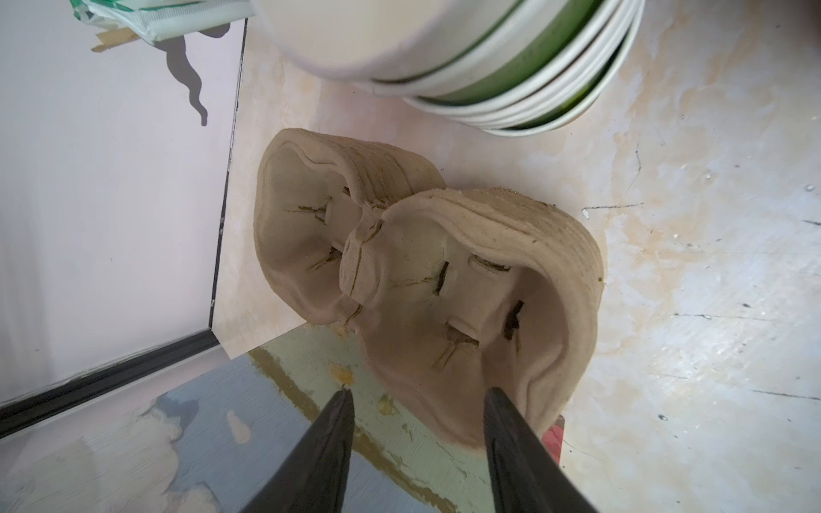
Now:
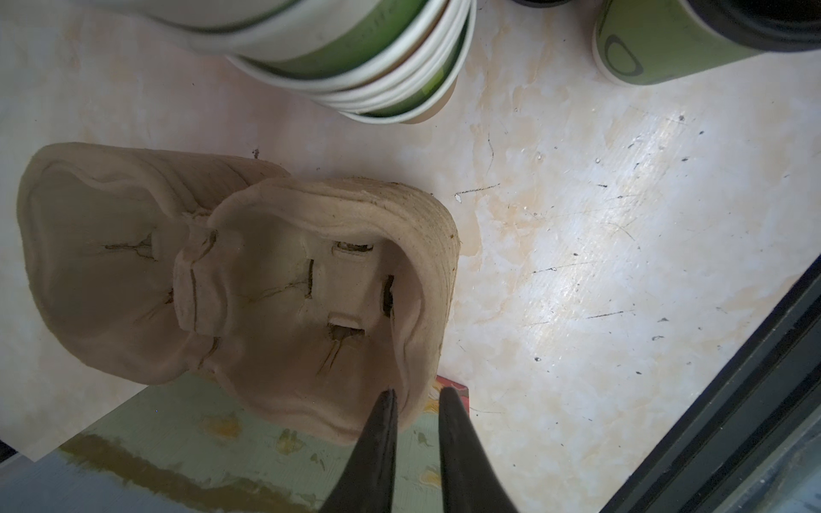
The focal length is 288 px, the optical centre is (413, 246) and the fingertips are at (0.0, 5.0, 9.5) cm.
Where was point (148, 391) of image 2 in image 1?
[299, 329]
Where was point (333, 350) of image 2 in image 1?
[448, 350]
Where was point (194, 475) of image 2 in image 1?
[319, 404]
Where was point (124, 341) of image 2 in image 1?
[297, 282]
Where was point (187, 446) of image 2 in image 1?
[318, 380]
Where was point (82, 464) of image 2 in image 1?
[259, 368]
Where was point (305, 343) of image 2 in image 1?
[424, 334]
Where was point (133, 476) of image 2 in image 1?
[284, 388]
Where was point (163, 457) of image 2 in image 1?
[302, 382]
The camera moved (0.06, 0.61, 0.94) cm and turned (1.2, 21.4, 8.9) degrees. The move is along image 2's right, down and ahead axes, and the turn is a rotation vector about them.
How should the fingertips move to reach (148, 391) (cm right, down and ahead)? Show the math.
Same point in image 1: (299, 329)
Lens distortion: small, but non-square pixels can throw off triangulation
Estimated depth ≈ 17.4 cm
Right of the camera ≈ -16.1 cm
Down from the camera ≈ 8.3 cm
Offset = (right, down, depth) − fingertips = (-16.1, 8.3, 17.4) − (0.0, 5.0, 9.5) = (-16.1, 3.3, 7.9) cm
If I closed now, would that point be between the fingertips? no
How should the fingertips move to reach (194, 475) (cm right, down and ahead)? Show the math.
Same point in image 1: (319, 404)
Lens distortion: small, but non-square pixels can throw off triangulation
Estimated depth ≈ 14.6 cm
Right of the camera ≈ -11.2 cm
Down from the camera ≈ 10.9 cm
Offset = (right, down, depth) − fingertips = (-11.2, 10.9, 14.6) − (0.0, 5.0, 9.5) = (-11.2, 5.9, 5.1) cm
If I closed now, would that point be between the fingertips? no
